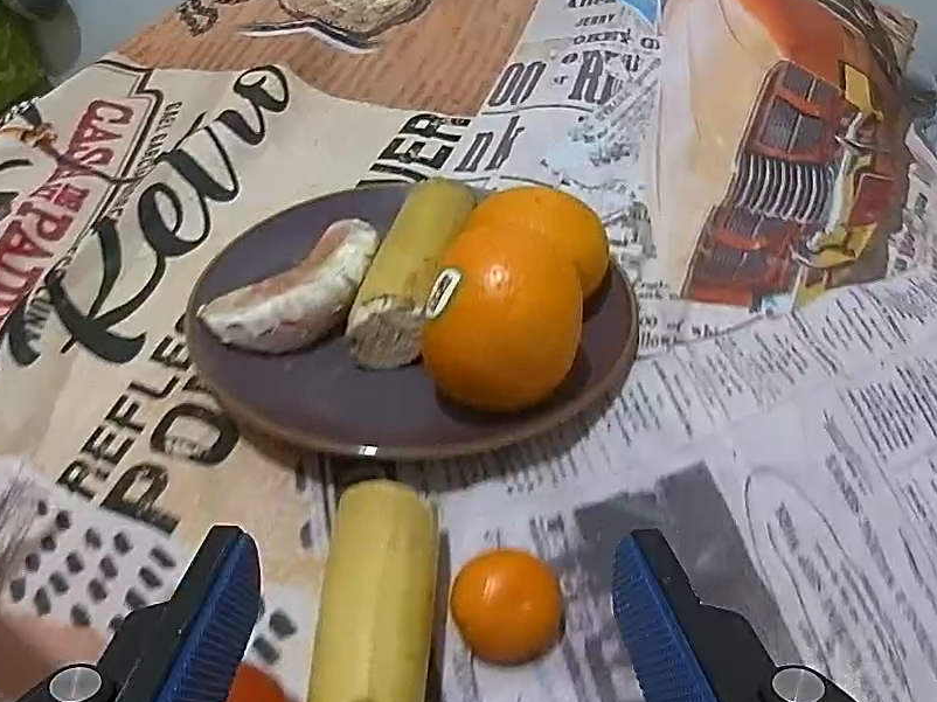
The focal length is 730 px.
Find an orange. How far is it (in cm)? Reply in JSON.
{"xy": [500, 335], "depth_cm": 23.5}
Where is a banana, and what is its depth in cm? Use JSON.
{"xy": [390, 304], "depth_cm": 27.9}
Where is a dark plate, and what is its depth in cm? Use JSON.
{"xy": [312, 398], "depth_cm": 27.9}
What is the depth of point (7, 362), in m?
0.32
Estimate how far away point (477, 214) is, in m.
0.31
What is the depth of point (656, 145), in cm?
38.6
